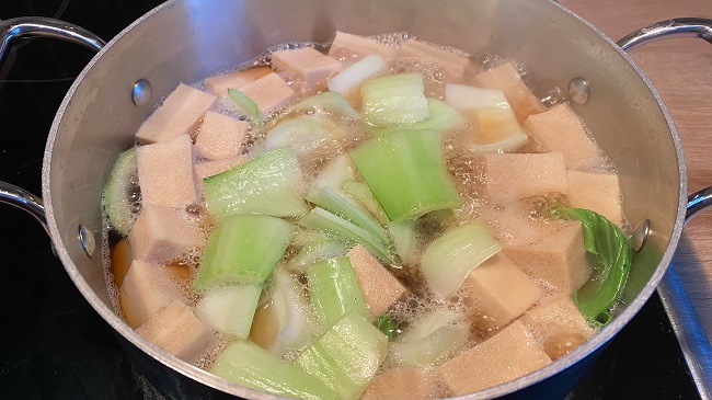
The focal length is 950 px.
Operator: Depth of the beige tofu cube seen at 494,361 from the viewer, in millimeters? Digits only.
Robot: 361
